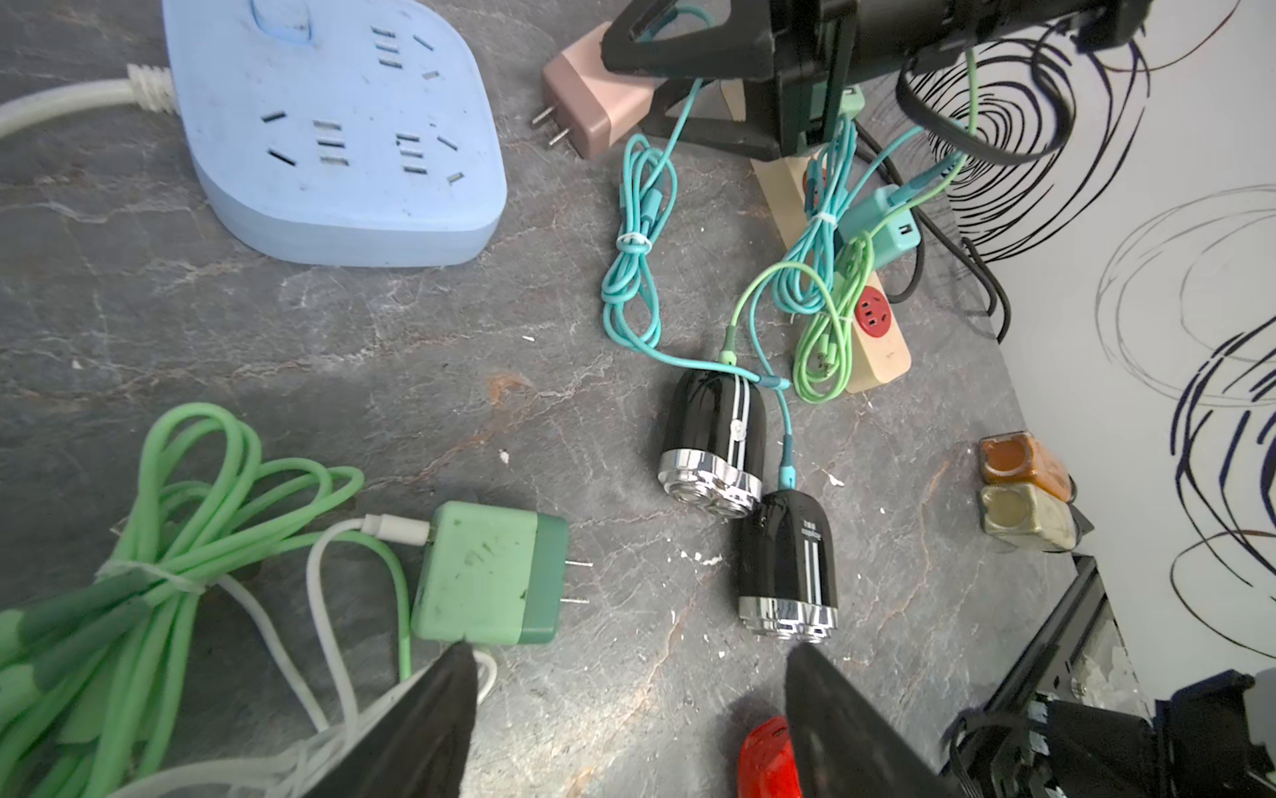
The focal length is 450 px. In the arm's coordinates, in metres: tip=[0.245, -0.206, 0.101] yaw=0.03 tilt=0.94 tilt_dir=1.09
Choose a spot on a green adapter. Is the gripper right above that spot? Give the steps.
Green adapter: at (489, 584)
Where the gripper would land: (521, 621)
Gap right in the image: about -0.012 m
Gap up in the image: about 0.011 m
Image right, in the arm's axes = (cos(yaw), sin(yaw)) = (cos(0.03), sin(0.03)) = (1.000, 0.030)
Image up, in the arm's axes = (-sin(yaw), cos(yaw)) = (-0.030, 1.000)
Move = gap right * image right + gap up * image up = -0.012 * (1.000, 0.030) + 0.011 * (-0.030, 1.000) = (-0.012, 0.011) m
New position = tip + move = (0.245, -0.206) + (-0.012, 0.011) = (0.233, -0.195) m
Length of the move = sqrt((-0.012)^2 + 0.011^2) = 0.016 m
Lined up (within 0.02 m)? 0.016 < 0.02, so yes
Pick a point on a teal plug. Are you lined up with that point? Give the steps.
Teal plug: at (892, 231)
Where the gripper would land: (521, 621)
Gap right in the image: about 0.203 m
Gap up in the image: about 0.199 m
Image right, in the arm's axes = (cos(yaw), sin(yaw)) = (cos(0.03), sin(0.03)) = (1.000, 0.030)
Image up, in the arm's axes = (-sin(yaw), cos(yaw)) = (-0.030, 1.000)
Move = gap right * image right + gap up * image up = 0.203 * (1.000, 0.030) + 0.199 * (-0.030, 1.000) = (0.197, 0.205) m
New position = tip + move = (0.245, -0.206) + (0.197, 0.205) = (0.442, -0.001) m
Length of the move = sqrt(0.197^2 + 0.205^2) = 0.284 m
Lined up (within 0.02 m)? 0.284 >= 0.02, so no
